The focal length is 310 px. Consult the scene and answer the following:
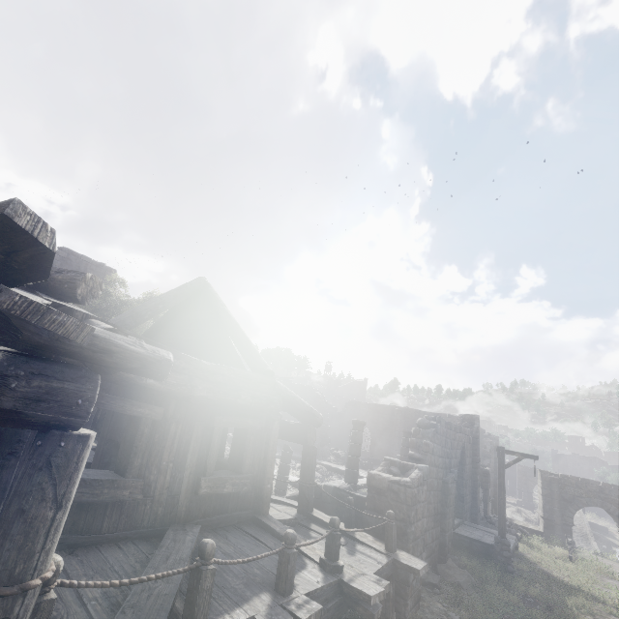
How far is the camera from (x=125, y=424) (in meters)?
7.18

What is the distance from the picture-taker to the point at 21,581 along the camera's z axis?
2.24m

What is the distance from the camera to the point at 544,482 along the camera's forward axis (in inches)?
1103

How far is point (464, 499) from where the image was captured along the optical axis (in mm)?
17500

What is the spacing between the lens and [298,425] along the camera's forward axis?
9180 millimetres

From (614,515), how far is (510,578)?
23.2 metres

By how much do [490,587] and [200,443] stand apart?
11923 mm

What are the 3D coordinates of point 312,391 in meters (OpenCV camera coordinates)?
(0.38, 9.19, 34.81)

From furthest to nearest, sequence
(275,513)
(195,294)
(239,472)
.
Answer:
1. (195,294)
2. (275,513)
3. (239,472)

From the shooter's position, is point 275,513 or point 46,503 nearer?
point 46,503

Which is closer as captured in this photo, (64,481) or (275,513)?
(64,481)

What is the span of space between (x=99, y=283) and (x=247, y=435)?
14.2ft

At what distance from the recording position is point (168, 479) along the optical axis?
544 centimetres

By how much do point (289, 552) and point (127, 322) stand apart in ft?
19.6

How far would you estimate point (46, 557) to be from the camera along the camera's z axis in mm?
2396

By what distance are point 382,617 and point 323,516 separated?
2.31 metres

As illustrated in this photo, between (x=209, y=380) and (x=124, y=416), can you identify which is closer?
(x=209, y=380)

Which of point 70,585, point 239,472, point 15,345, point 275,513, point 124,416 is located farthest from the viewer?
point 275,513

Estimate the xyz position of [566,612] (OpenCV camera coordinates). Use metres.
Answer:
(8.27, 9.77, 9.97)

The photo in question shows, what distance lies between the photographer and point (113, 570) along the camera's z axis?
13.1 feet

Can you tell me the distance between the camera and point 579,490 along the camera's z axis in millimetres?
26766

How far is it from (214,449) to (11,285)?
16.2ft

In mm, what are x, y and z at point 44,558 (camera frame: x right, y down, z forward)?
(-2036, 1910, 2373)
